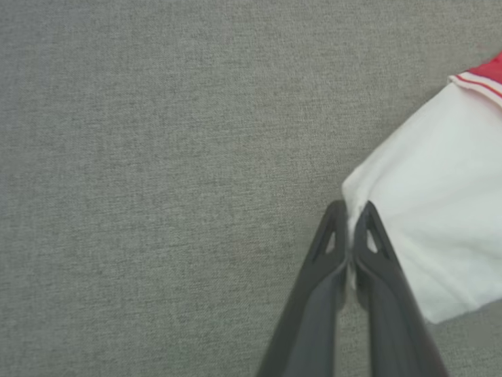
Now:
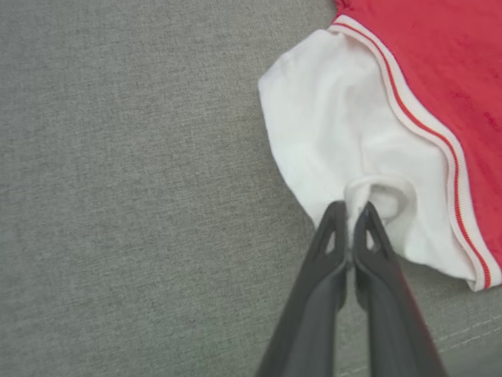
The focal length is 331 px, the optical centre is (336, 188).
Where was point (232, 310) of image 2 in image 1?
out of view
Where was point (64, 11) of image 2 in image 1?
[118, 196]
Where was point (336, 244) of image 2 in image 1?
on the gripper
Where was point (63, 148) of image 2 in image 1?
[123, 376]
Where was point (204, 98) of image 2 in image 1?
[264, 325]
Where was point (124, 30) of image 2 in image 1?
[182, 228]
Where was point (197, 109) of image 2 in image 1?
[256, 338]
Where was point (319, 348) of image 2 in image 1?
on the gripper
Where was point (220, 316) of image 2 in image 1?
out of view
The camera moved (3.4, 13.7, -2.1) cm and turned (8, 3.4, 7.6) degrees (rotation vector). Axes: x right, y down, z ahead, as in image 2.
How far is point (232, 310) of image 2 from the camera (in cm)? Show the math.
In image 1: out of view, so can't triangulate
Depth by eye ≈ 14.3 cm
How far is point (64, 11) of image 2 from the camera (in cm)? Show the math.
In image 1: (118, 196)
Lens distortion: too large to triangulate
Depth by eye ≈ 17.3 cm
